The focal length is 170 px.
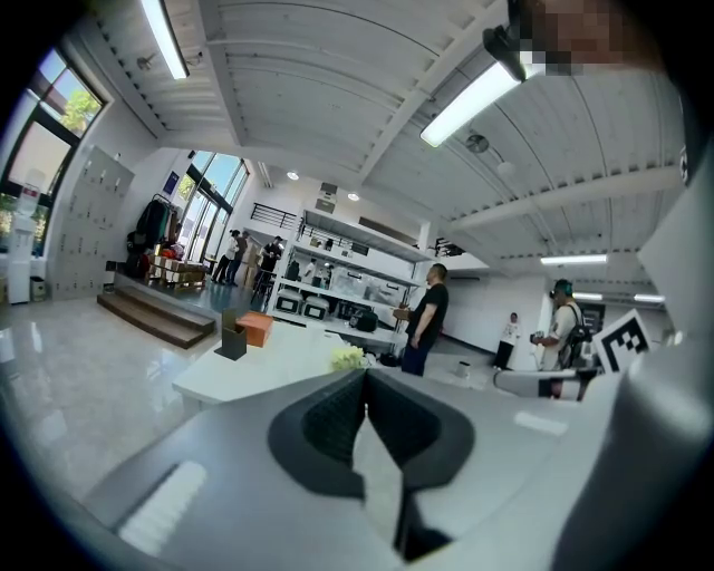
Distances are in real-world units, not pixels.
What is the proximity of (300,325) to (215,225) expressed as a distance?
18.710 feet

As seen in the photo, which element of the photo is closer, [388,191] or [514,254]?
[388,191]

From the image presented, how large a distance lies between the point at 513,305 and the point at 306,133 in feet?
20.36

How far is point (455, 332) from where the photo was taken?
5.53 m

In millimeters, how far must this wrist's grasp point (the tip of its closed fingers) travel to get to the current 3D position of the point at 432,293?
1560

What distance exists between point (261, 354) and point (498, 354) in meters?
5.67

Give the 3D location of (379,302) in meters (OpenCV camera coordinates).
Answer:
(0.246, 0.211, 2.090)

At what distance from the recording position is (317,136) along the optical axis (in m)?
1.70

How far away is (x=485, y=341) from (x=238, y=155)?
738.1 centimetres

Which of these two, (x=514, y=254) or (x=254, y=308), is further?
(x=514, y=254)

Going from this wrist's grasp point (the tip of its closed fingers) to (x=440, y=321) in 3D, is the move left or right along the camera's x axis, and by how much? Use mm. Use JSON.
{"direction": "right", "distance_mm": 765}

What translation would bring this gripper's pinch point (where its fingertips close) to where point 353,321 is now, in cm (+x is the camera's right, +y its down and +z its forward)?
(-9.7, 39.6, 196.9)

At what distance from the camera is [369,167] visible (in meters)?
1.92

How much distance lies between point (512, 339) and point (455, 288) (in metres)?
2.80

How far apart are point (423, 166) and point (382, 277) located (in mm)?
1600

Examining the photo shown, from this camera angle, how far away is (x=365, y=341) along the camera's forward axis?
2.46m

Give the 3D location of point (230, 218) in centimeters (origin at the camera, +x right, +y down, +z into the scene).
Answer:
(-481.9, -253.4, 509.2)

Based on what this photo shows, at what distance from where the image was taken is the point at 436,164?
5.664 ft

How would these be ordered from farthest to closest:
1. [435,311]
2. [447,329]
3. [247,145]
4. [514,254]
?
[447,329] → [514,254] → [247,145] → [435,311]

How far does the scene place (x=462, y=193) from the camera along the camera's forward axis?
6.810ft

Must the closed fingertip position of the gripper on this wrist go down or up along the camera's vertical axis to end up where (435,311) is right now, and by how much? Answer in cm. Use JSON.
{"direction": "down", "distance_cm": 18.9}

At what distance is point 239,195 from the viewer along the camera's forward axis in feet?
16.80

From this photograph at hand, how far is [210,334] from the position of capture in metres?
1.76

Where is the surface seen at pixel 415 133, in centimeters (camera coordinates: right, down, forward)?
(58.8, -163.0, 137.6)

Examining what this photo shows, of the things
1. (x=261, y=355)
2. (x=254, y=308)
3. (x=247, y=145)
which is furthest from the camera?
(x=254, y=308)

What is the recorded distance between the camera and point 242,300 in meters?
2.92

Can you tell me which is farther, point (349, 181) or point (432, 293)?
point (349, 181)
